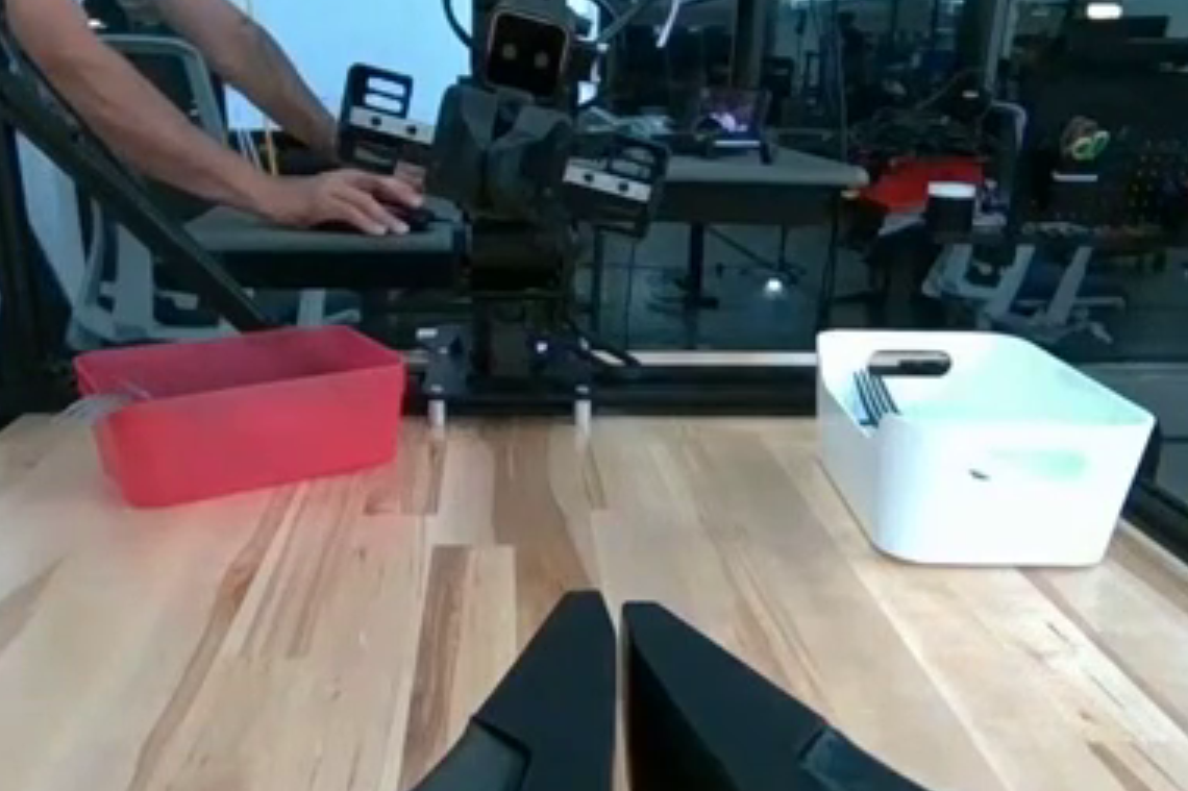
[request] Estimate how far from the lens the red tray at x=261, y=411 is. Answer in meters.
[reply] Estimated at 0.602 m.
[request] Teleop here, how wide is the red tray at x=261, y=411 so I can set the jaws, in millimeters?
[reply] Roughly 182 mm.
